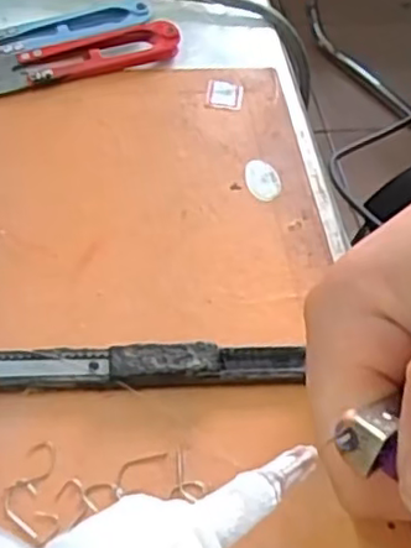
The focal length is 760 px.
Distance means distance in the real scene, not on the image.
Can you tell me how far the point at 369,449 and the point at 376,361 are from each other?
27mm

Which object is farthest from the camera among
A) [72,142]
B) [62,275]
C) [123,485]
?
[72,142]

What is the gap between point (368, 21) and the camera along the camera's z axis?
142.7cm

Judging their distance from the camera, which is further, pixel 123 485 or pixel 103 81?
pixel 103 81

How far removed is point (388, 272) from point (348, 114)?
3.833 ft

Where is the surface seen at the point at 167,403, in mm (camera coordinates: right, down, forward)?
(-11, 37, 226)

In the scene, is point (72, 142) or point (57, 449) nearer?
point (57, 449)

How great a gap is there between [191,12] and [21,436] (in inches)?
8.27

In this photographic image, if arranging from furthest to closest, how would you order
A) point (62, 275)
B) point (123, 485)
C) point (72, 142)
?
point (72, 142), point (62, 275), point (123, 485)

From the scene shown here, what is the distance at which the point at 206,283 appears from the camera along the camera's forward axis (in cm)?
25.2

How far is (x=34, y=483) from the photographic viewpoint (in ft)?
0.688

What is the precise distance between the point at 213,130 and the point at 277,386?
0.363ft

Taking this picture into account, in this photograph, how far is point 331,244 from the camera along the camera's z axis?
271mm

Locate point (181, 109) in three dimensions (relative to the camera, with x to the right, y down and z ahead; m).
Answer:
(-0.010, -0.066, 0.300)

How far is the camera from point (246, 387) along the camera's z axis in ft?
0.759

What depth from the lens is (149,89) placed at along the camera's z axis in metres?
0.305

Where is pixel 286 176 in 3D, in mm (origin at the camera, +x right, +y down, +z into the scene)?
(30, -37, 284)

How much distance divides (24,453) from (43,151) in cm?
11.5

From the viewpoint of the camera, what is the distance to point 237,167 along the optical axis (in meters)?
0.284

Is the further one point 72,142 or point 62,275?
point 72,142

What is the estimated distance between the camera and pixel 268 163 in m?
0.285

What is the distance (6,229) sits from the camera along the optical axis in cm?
25.7

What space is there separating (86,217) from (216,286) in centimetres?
5.2
